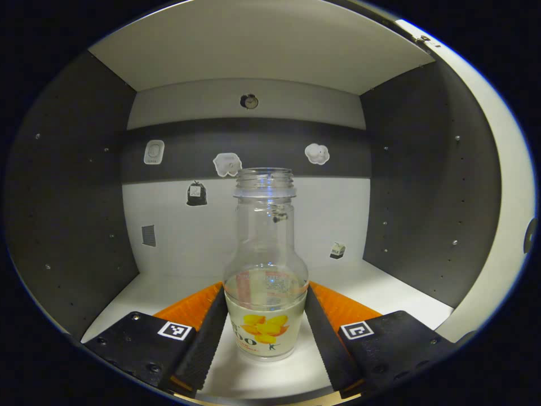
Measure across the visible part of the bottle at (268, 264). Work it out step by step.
Actual span ≈ 5.2 cm
Opposite edges: (227, 264), (305, 264)
Span in the image = 305 - 227 = 78 px
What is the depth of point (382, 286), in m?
0.232
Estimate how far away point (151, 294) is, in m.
0.221
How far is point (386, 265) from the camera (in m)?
0.269
